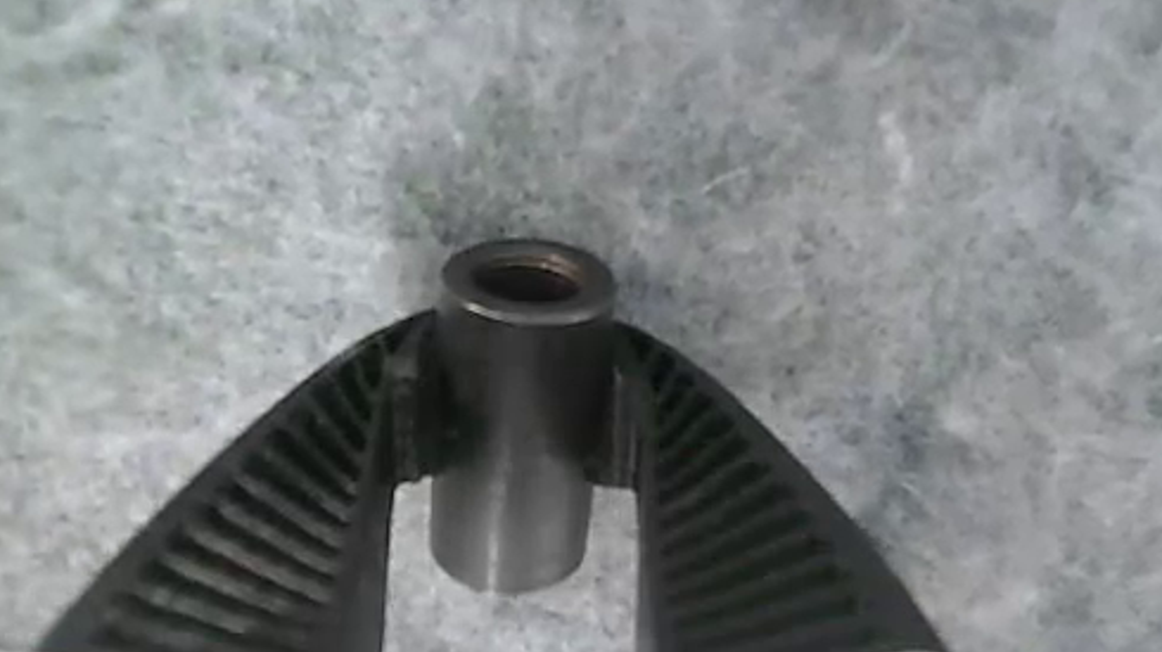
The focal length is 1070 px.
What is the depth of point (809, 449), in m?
0.125
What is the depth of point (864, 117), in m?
0.113
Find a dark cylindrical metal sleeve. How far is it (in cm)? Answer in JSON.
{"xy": [525, 309], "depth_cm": 10.5}
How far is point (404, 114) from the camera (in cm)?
11.4
